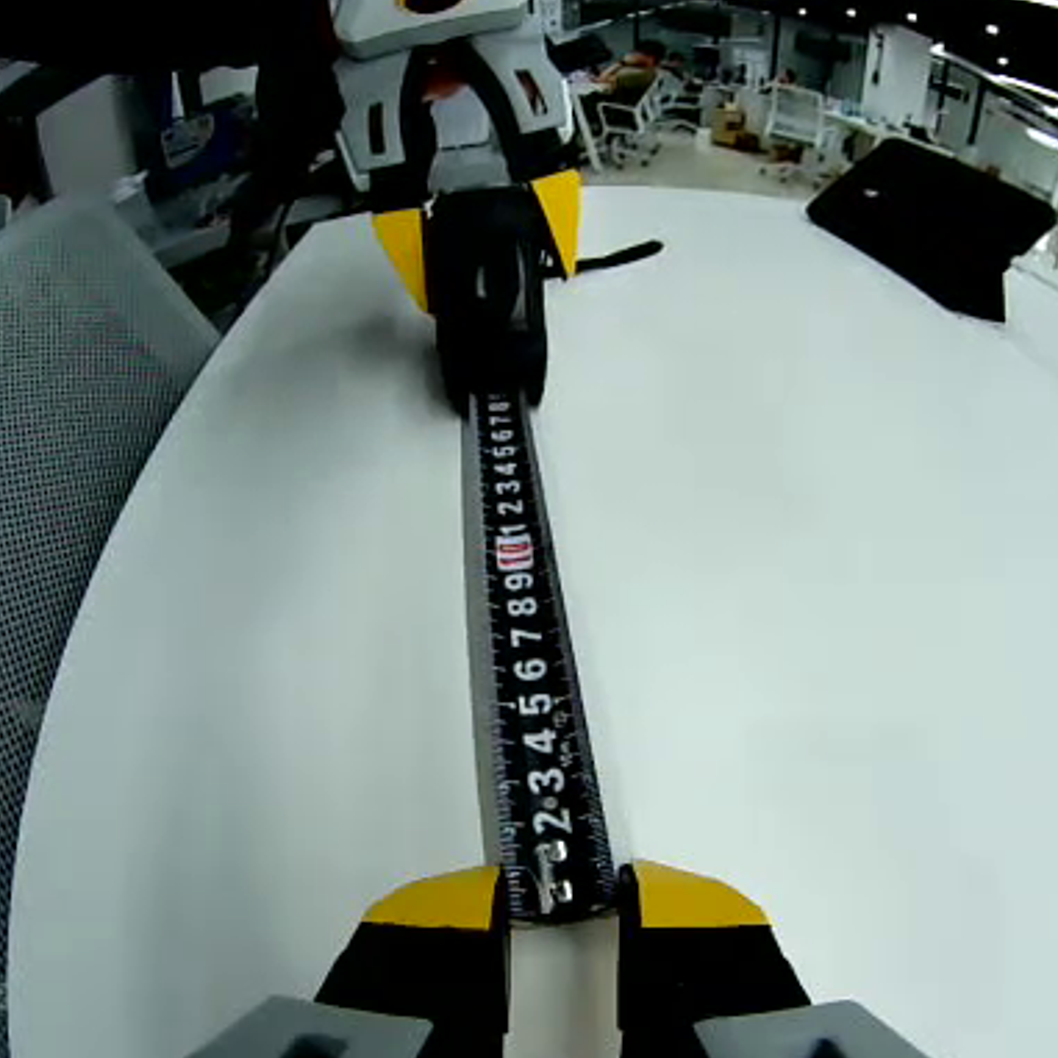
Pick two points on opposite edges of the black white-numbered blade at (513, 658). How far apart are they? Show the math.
True size ~ 2.5 cm
Endpoints: (475, 666), (570, 648)
Size in the image = sqrt((570 - 475)**2 + (666 - 648)**2) = 97 px
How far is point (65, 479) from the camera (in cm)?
20.8
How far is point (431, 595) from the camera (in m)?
0.17
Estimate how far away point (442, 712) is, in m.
0.15
